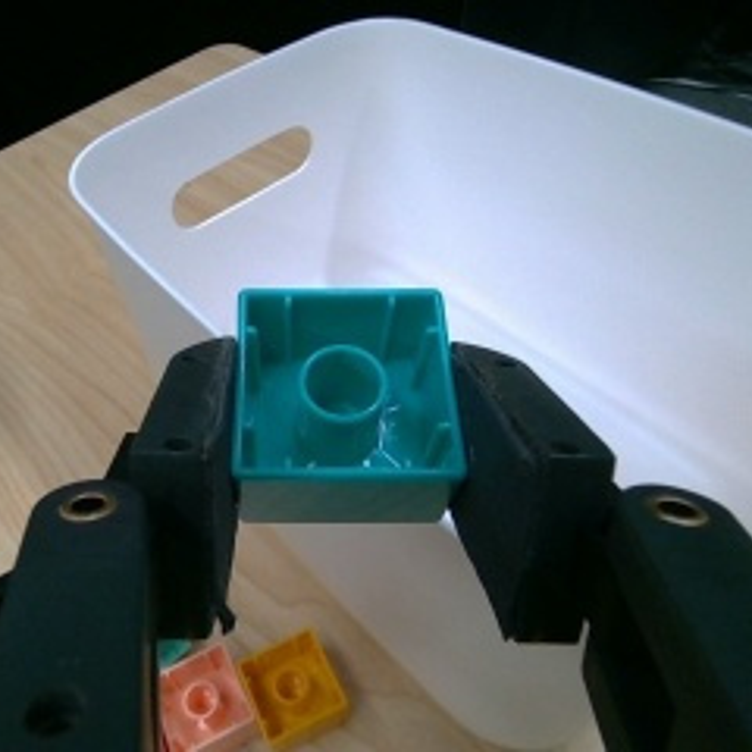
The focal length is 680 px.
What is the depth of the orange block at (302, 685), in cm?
25.0
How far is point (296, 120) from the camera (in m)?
0.325
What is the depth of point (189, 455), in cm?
7.3
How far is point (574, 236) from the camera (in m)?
0.299
